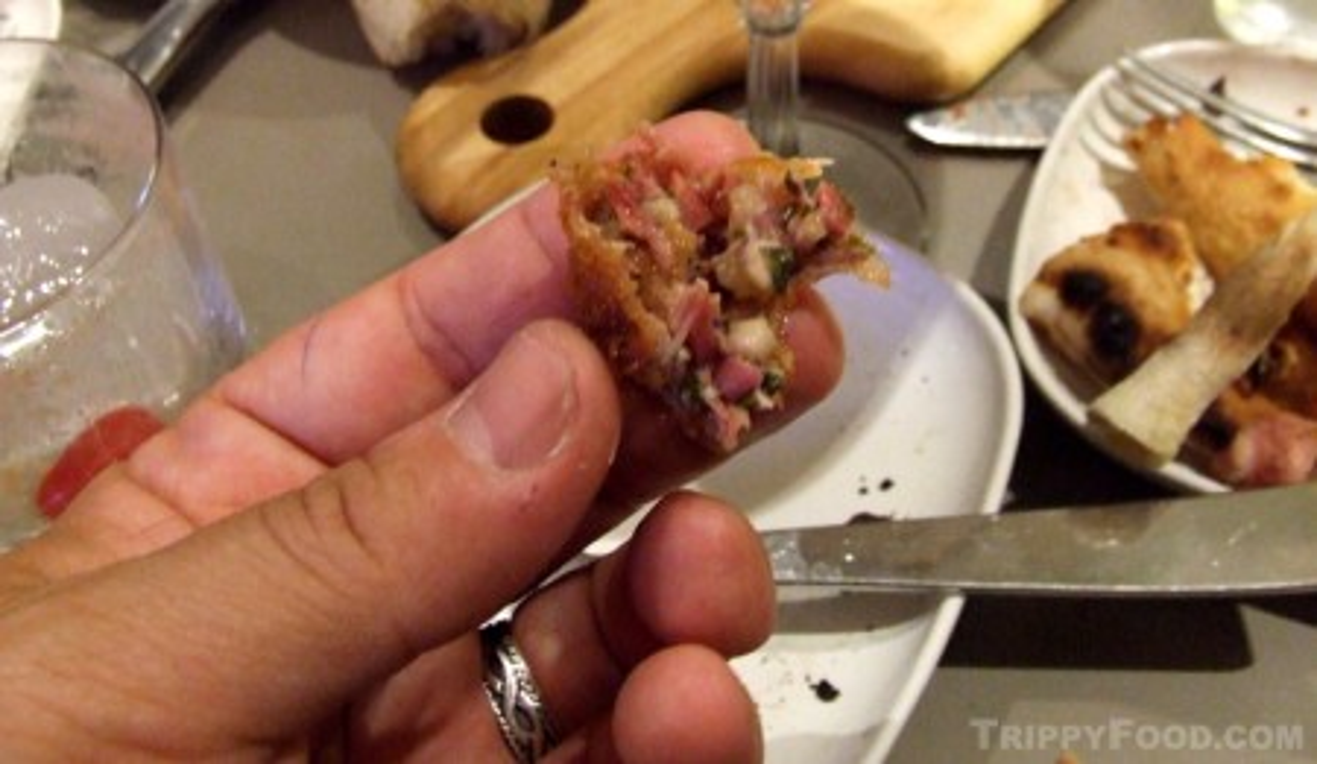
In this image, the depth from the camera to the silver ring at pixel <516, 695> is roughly 28.8 centimetres.
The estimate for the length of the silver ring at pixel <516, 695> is 1.9 centimetres.
